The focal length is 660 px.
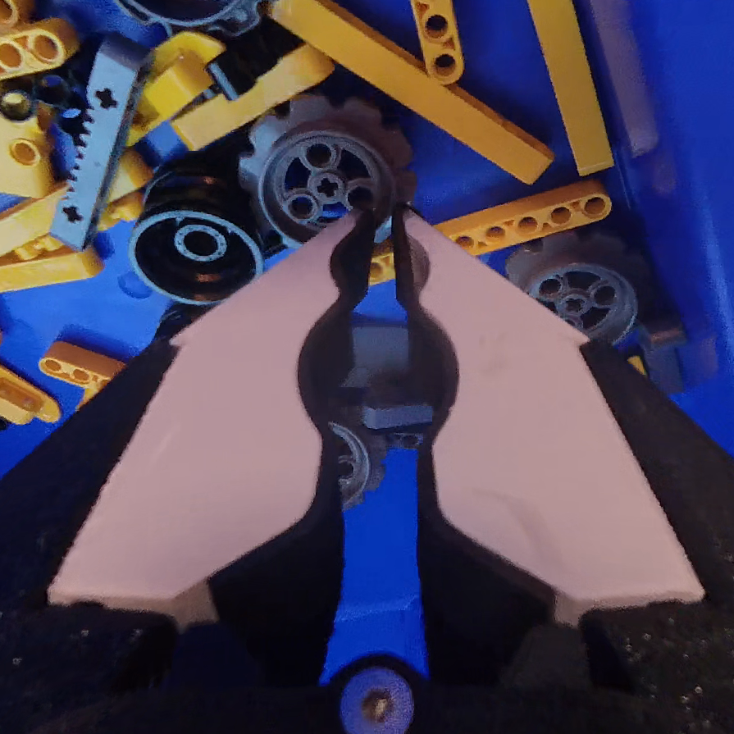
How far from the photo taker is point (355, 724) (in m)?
0.056

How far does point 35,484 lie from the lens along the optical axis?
79 mm

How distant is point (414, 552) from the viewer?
7.94 inches

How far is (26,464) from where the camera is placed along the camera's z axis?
0.081 meters

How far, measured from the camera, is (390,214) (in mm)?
140

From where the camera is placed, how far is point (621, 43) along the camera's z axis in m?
0.116

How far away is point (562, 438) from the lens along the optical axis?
83mm
